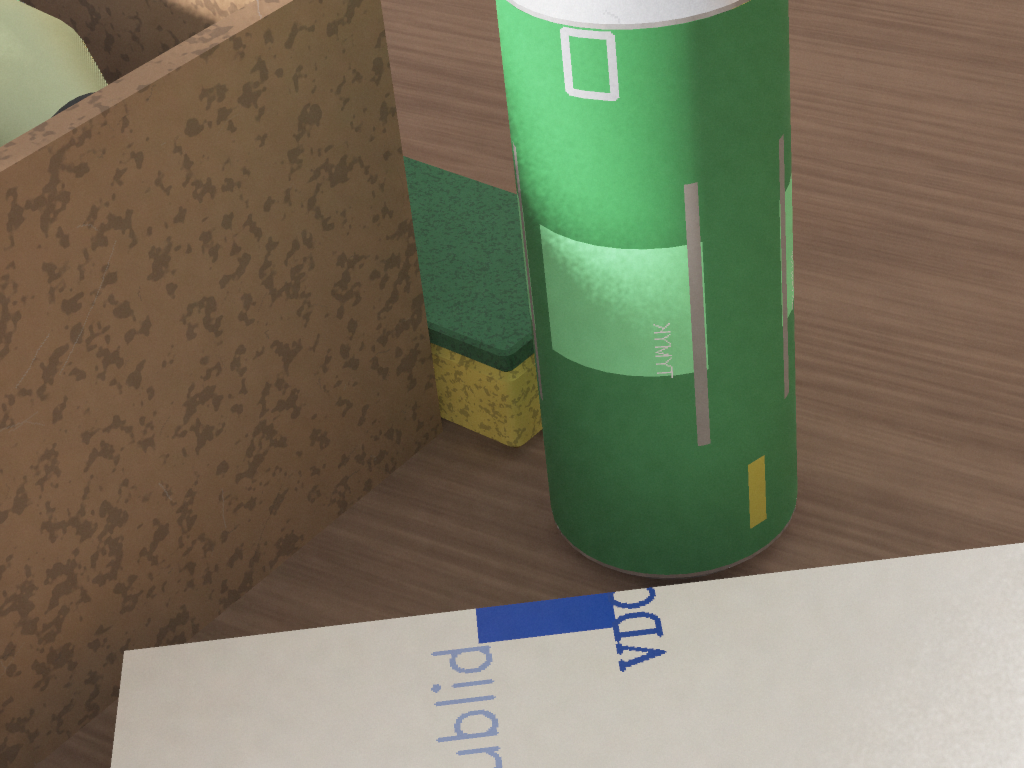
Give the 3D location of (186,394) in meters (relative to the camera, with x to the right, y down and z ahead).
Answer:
(-0.064, 0.002, 0.408)

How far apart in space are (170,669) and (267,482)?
0.188ft

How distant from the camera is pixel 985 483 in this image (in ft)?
1.472

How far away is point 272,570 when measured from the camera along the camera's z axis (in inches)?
17.62

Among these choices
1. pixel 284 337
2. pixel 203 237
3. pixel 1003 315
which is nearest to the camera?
pixel 203 237

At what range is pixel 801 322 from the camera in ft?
1.653

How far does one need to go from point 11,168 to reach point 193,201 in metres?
0.046

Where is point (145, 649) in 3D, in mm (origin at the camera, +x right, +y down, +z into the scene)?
(-70, 51, 397)

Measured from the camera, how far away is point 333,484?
45.5 centimetres

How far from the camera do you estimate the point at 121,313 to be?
1.271 ft

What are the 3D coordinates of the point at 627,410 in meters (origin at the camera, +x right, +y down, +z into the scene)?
(0.022, 0.005, 0.404)

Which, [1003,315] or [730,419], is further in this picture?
[1003,315]

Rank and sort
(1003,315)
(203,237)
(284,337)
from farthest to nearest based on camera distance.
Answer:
(1003,315)
(284,337)
(203,237)

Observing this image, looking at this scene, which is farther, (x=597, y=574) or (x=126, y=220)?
(x=597, y=574)

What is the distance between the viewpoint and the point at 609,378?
401 mm

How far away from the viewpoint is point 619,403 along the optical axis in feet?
1.324

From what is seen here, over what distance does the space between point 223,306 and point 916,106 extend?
0.827 feet

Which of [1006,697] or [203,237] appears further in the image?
[203,237]

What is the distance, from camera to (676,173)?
0.371 meters

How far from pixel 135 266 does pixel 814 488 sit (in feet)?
0.518

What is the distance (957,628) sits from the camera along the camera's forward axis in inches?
14.99

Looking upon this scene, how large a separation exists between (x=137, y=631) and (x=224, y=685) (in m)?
0.039

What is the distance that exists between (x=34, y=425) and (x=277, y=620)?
80mm
